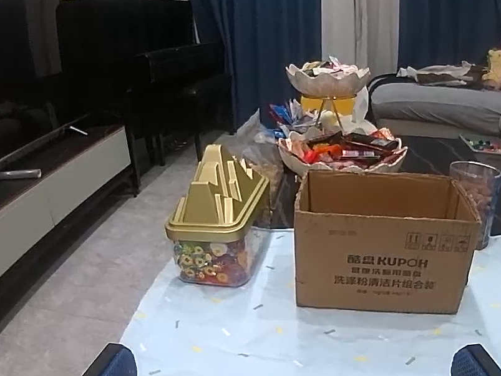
Would the robot find the cardboard box seen at (382, 242) too wide for its fingers, which open to 51 cm? Return JSON. -> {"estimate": false}
Which way must the cardboard box seen at (382, 242) move to be centred horizontally in the photo, right or left? Return JSON. -> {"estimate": "left"}
